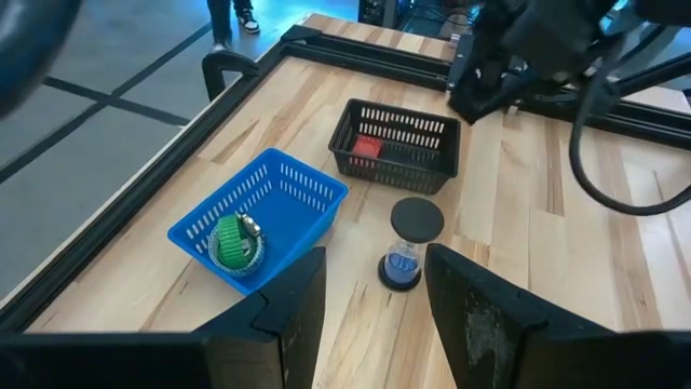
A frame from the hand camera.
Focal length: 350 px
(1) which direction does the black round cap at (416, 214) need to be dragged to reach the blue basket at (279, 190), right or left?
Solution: left
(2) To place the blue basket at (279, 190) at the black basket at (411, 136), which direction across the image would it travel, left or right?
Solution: right
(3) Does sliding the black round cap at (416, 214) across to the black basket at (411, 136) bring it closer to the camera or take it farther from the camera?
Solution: farther
